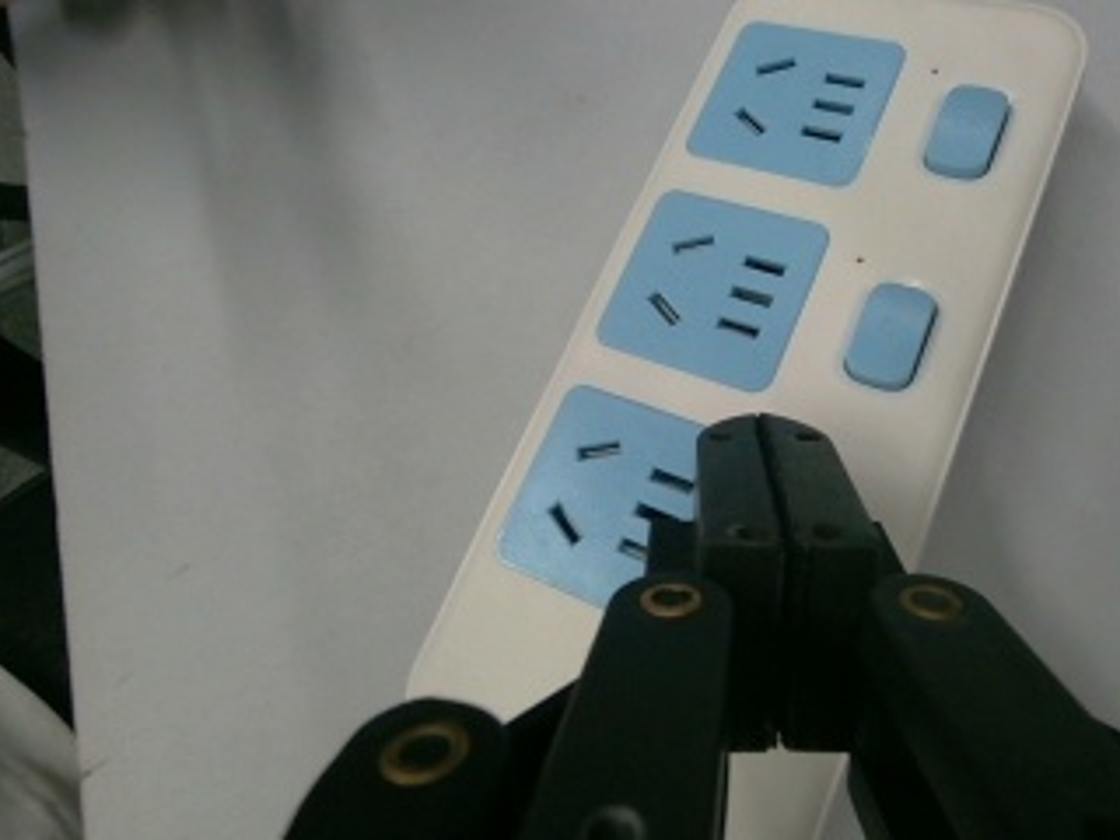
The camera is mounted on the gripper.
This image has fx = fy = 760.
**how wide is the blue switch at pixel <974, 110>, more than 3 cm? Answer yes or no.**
no

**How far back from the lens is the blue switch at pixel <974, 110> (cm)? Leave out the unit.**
13.5

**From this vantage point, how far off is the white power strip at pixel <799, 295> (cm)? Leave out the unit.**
13.2

